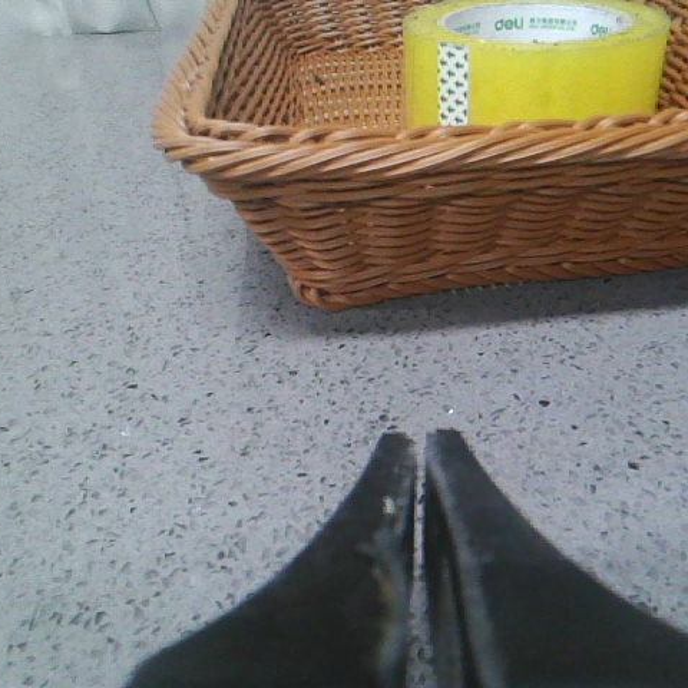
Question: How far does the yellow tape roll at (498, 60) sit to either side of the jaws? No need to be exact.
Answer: Right by 0.03m

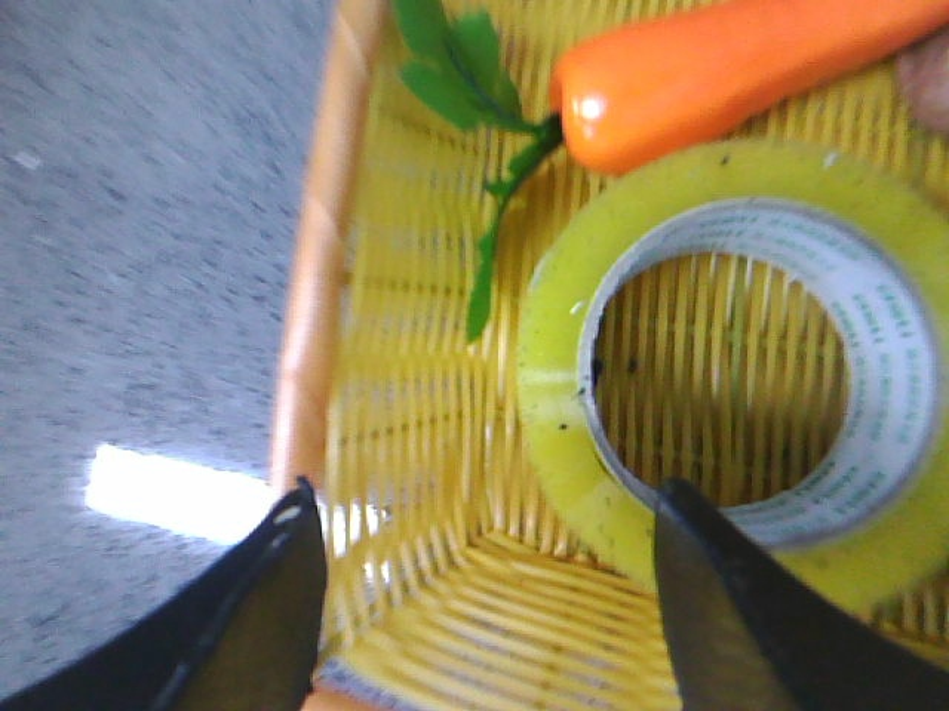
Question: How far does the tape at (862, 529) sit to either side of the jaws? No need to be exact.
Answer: Right by 0.09m

